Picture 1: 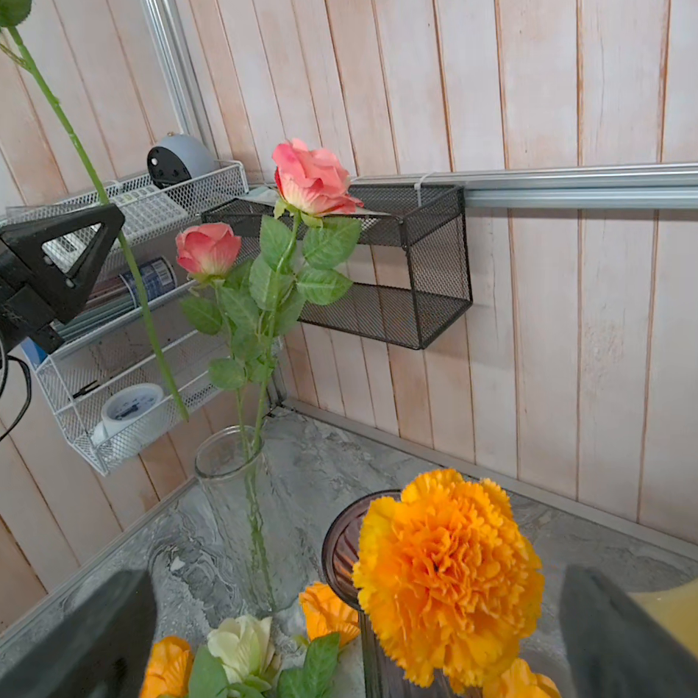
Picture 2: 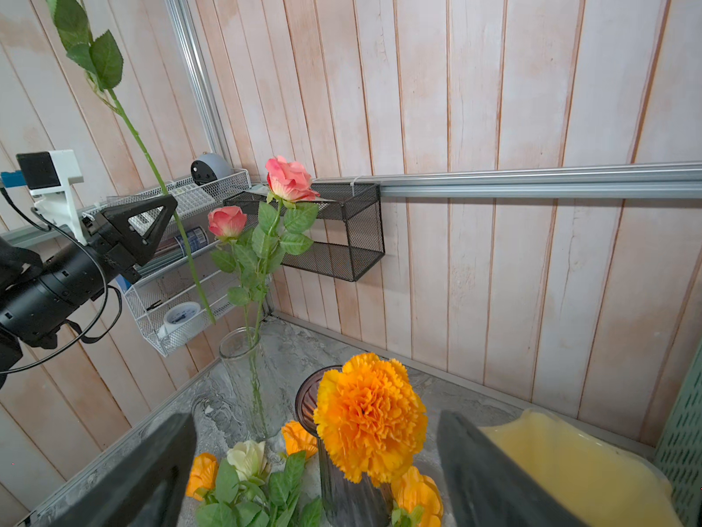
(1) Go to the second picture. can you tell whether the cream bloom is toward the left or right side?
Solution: left
